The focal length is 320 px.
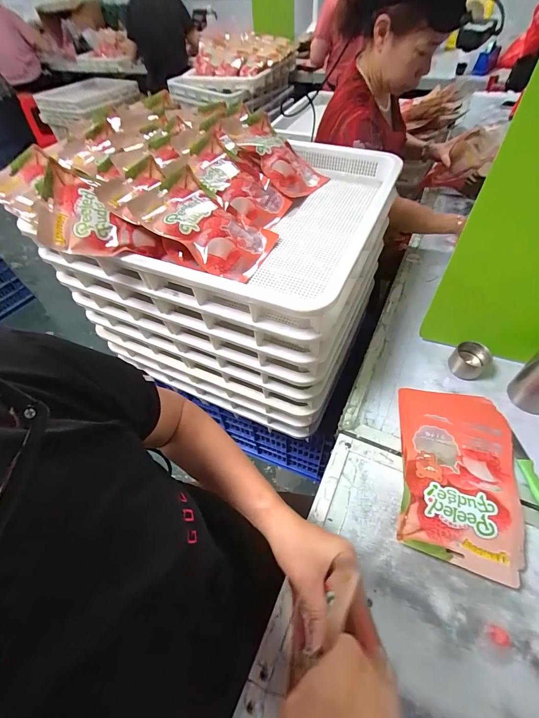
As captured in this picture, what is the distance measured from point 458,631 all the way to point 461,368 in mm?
419

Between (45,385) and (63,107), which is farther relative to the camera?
(63,107)

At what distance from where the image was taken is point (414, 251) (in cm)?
87.8

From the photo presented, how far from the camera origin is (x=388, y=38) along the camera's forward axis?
2.218 feet

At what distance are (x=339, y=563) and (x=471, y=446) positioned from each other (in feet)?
1.142

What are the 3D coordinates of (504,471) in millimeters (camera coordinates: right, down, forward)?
(373, 179, 513)

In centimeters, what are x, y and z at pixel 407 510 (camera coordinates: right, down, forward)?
(20.5, 22.4, 47.8)

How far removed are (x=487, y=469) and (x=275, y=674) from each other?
1.369 ft

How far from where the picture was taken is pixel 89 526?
237 millimetres

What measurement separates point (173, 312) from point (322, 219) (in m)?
0.334

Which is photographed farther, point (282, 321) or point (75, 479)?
point (282, 321)

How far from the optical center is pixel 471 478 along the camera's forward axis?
1.645 feet

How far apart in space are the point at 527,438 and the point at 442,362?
0.191 m

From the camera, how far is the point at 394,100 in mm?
783

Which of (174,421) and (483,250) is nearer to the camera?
(174,421)

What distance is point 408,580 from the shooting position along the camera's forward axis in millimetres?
448

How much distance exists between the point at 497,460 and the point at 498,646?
0.243 meters

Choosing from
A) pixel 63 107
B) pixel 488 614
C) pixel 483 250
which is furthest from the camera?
pixel 63 107

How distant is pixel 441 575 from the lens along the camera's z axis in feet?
1.476

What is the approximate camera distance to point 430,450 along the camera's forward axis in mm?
542

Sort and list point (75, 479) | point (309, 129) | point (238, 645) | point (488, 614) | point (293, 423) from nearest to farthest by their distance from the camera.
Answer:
point (75, 479) → point (238, 645) → point (488, 614) → point (293, 423) → point (309, 129)

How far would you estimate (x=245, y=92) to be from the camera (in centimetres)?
162.8

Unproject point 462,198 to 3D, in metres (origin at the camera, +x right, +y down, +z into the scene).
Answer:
(0.613, -0.511, 1.026)
